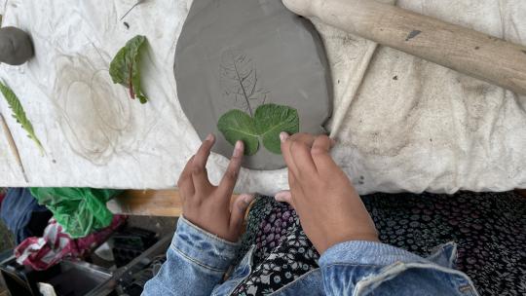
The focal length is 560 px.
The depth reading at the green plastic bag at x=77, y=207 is 1.41 metres.
